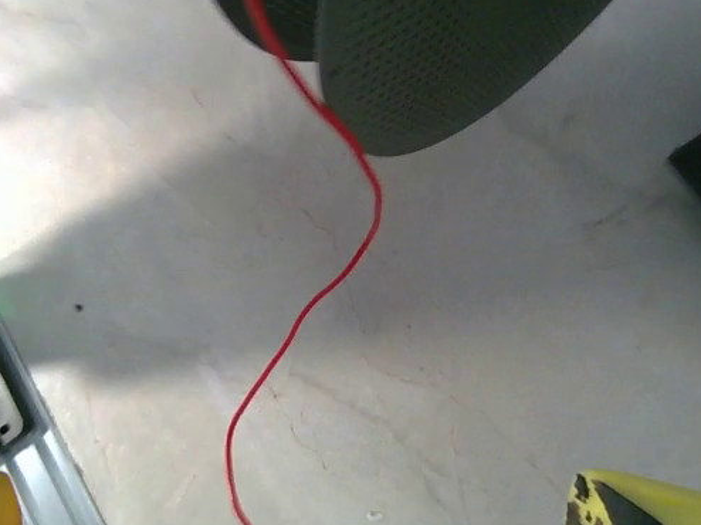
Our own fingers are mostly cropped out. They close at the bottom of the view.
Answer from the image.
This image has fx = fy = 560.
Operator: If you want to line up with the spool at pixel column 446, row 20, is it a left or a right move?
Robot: Looks like right.
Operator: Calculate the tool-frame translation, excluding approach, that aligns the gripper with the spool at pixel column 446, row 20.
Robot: You'd move 4.6 cm to the right and 7.2 cm up.
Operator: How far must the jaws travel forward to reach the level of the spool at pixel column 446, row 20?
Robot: 11.6 cm from the fingertips.
